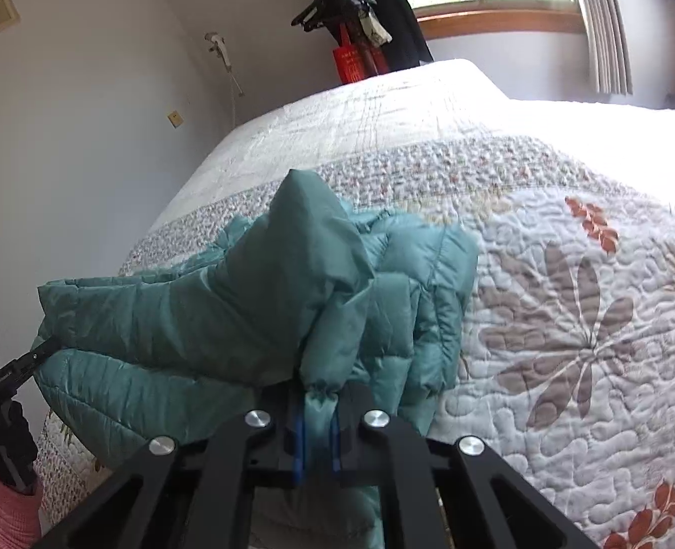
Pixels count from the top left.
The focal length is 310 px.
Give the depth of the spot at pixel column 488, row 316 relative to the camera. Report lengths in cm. 23.3
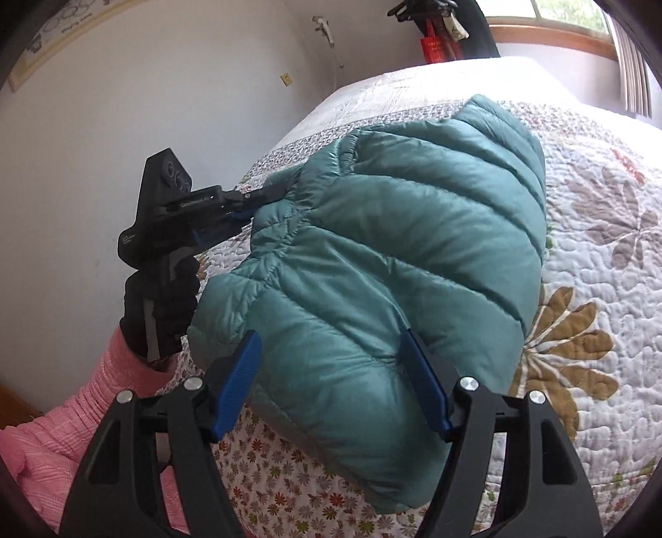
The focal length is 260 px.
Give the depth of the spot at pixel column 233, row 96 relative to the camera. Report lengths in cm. 111.4
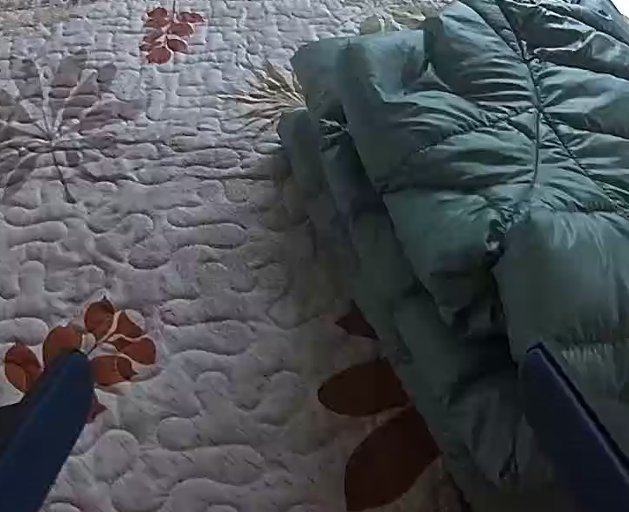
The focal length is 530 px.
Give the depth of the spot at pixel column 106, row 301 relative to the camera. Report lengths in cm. 25.9
